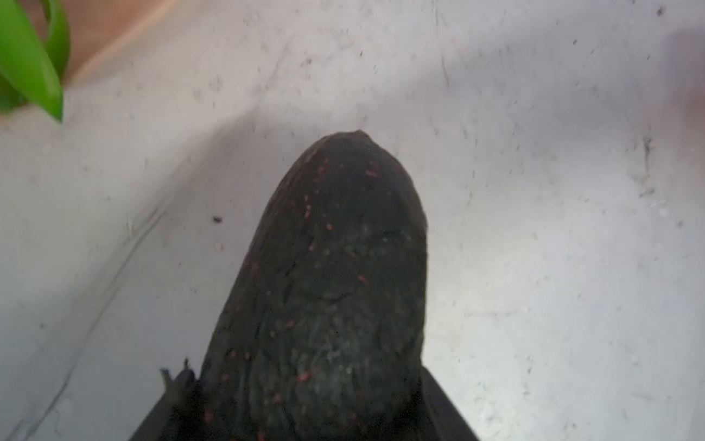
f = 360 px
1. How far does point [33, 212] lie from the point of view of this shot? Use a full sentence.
In this image, the depth of point [33, 212] is roughly 134 millimeters.
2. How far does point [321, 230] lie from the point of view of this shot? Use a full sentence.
In this image, the depth of point [321, 230] is roughly 81 millimeters.
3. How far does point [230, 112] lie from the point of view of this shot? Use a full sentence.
In this image, the depth of point [230, 112] is roughly 164 millimeters.
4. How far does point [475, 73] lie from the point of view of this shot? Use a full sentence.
In this image, the depth of point [475, 73] is roughly 203 millimeters.
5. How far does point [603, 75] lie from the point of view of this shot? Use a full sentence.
In this image, the depth of point [603, 75] is roughly 225 millimeters.
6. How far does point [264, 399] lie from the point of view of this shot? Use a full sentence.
In this image, the depth of point [264, 399] is roughly 71 millimeters.
